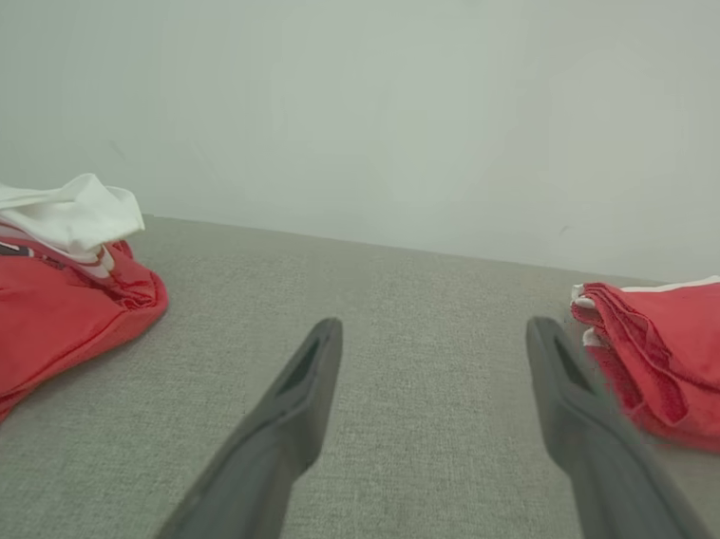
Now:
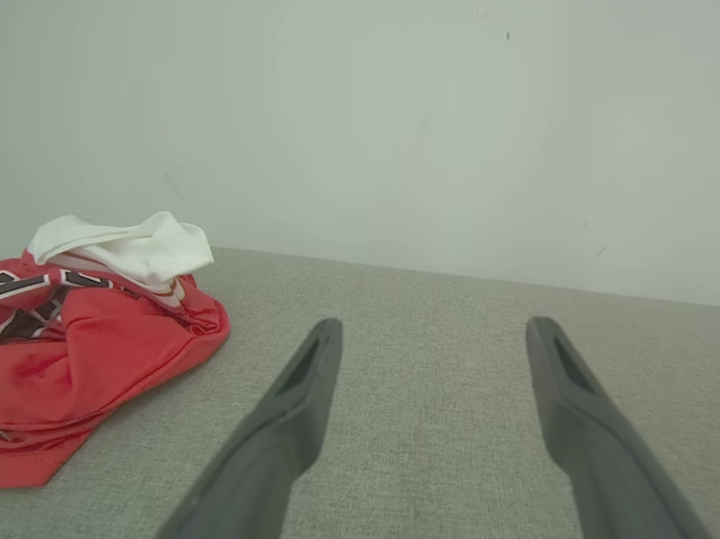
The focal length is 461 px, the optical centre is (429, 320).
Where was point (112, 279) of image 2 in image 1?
[32, 247]
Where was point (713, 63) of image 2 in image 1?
[679, 38]
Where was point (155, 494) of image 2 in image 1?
[76, 479]
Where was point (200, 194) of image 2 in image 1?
[147, 161]
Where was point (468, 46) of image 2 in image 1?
[431, 10]
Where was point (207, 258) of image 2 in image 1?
[137, 224]
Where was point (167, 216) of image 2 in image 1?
[92, 179]
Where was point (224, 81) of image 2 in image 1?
[170, 38]
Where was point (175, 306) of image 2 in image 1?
[103, 276]
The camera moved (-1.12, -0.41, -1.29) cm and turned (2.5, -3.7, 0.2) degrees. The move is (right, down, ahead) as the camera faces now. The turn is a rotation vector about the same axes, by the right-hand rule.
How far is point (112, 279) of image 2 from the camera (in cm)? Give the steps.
In image 1: (32, 247)
Lens distortion: too large to triangulate
Depth by eye ≈ 28.0 cm
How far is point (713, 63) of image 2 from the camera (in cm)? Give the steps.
In image 1: (679, 38)
Lens distortion: too large to triangulate
Depth by eye ≈ 54.4 cm
